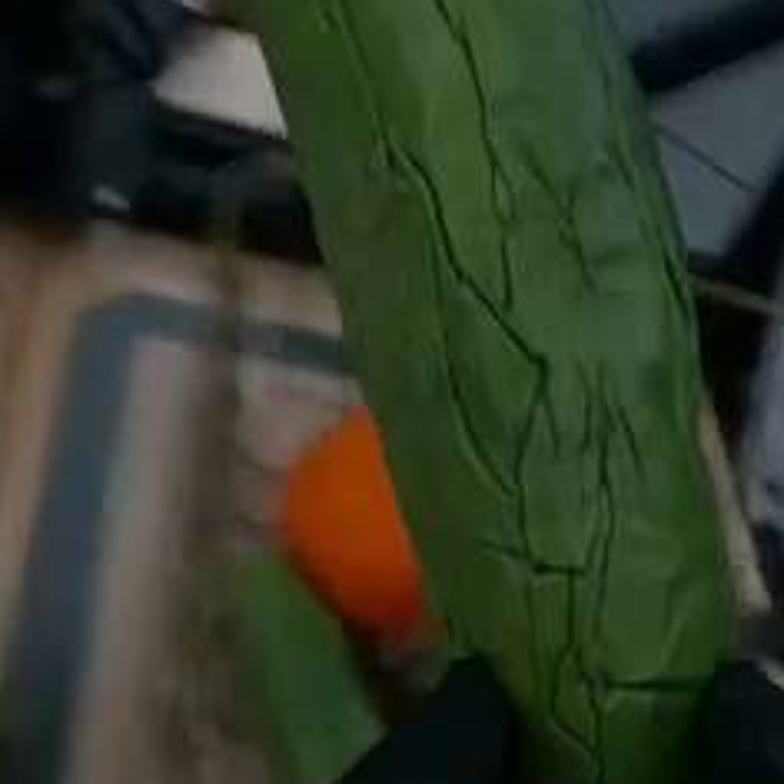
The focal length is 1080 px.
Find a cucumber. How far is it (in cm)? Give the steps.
Location: (460, 98)
Opposite edges: (406, 515), (697, 444)
Size in pixels = √((697 − 406)² + (515 − 444)²) = 300 px
True size ≈ 2.9 cm
Distance = focal length × true size / size in pixels = 1080 × 2.9 / 300 = 10.4 cm
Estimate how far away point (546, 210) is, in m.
0.10
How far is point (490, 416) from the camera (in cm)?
10.0
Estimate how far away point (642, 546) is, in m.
0.10
